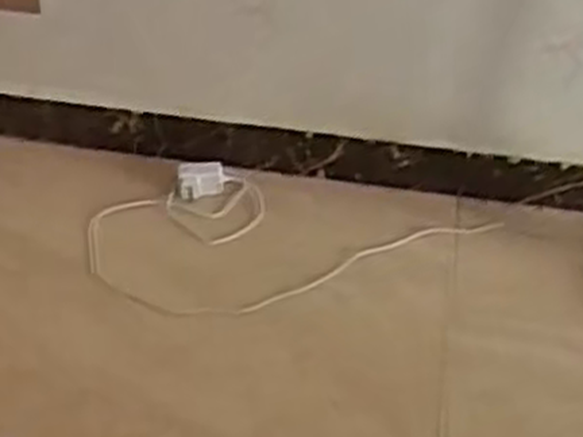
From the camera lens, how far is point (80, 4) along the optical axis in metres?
1.175

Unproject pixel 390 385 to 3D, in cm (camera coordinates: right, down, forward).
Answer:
(10.9, 18.4, 112.5)

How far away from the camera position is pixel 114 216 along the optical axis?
1.258 metres

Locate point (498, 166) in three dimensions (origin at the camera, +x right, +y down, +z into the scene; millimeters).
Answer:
(250, -62, 1249)

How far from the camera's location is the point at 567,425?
1118 millimetres

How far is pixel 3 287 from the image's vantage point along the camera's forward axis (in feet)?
3.897

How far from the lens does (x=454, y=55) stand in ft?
3.885

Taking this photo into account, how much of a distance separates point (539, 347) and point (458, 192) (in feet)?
0.752

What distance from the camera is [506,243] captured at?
1243 mm

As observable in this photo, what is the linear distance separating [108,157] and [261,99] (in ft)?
0.751

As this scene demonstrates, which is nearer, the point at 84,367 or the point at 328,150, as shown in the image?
the point at 84,367

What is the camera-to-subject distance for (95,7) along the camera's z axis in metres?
1.176

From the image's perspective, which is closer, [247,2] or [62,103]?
[247,2]

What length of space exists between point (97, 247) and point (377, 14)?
1.415ft

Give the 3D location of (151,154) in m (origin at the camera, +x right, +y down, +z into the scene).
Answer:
(-0.182, -0.084, 1.328)

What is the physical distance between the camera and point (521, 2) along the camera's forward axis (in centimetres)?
113.3

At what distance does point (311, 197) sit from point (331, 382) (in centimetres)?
26.4

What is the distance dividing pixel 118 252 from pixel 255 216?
0.175 metres

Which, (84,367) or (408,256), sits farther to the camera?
(408,256)

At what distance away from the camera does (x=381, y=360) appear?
114.1cm

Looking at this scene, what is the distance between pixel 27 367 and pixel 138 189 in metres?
0.294
